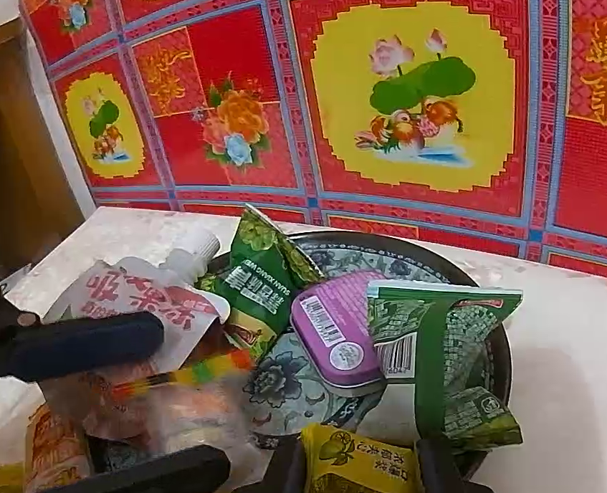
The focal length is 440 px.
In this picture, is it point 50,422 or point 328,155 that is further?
point 328,155

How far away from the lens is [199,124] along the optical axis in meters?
0.308

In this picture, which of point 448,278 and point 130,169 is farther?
point 130,169

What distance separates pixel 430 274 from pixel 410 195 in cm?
6.9

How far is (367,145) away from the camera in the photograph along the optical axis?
248 mm

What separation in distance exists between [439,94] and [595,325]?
13.5 cm

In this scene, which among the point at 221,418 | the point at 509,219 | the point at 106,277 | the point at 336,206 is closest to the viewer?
the point at 221,418

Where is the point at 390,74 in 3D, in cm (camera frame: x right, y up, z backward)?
(4.2, 9.2, -21.6)

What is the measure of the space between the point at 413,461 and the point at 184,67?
0.922 feet

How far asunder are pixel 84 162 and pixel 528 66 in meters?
0.411

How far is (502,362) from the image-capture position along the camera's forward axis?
0.134m

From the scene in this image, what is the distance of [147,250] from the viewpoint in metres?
0.304

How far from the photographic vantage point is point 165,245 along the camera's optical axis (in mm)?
303

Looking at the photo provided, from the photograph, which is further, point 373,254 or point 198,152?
point 198,152

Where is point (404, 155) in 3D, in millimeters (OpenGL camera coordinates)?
(55, 52, -239)

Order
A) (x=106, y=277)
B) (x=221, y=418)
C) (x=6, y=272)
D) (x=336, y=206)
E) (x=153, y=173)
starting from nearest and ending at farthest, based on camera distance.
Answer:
(x=221, y=418) → (x=106, y=277) → (x=336, y=206) → (x=153, y=173) → (x=6, y=272)

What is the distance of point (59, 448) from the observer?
14.2 cm

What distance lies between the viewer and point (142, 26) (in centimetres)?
28.0

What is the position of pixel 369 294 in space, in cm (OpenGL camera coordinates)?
(2.4, -1.8, -16.2)

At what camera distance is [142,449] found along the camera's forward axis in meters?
0.140

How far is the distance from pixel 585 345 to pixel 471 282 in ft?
0.191

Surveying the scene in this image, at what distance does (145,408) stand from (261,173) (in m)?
0.196

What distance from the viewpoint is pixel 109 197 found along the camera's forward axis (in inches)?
16.78
